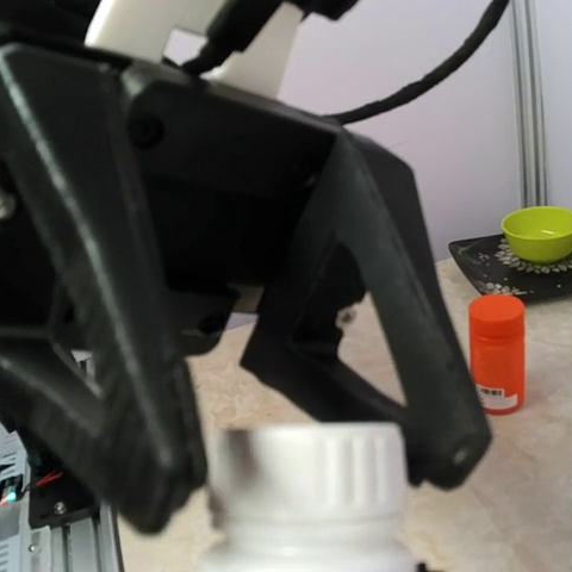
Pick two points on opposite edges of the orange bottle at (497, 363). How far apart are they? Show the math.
Real span: about 11.6 cm
Endpoints: (497, 294), (497, 414)
Apparent span = 414 - 294 = 120 px
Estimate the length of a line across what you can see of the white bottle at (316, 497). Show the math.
Real span: about 2.8 cm
Endpoints: (210, 497), (406, 497)
Apparent span = 406 - 210 = 196 px
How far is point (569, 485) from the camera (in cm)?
46.9
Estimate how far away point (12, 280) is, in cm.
10.7
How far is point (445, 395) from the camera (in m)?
0.105
